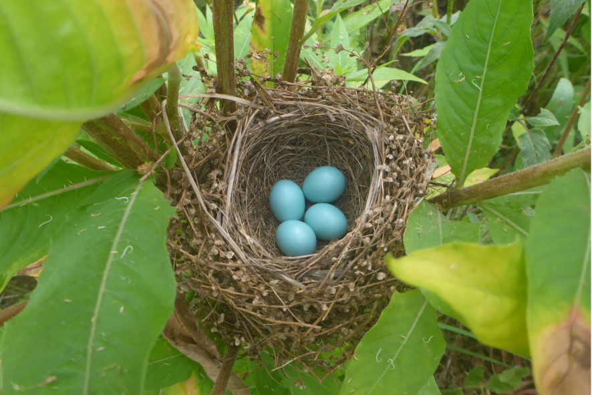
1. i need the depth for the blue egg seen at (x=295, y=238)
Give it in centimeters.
23.9
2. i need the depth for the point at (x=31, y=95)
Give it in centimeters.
9.1
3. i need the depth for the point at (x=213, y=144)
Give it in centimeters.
19.3
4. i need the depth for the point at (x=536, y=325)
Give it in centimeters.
8.9
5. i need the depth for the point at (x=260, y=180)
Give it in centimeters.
26.6
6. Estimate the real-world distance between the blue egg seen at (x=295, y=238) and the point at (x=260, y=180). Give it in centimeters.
4.7
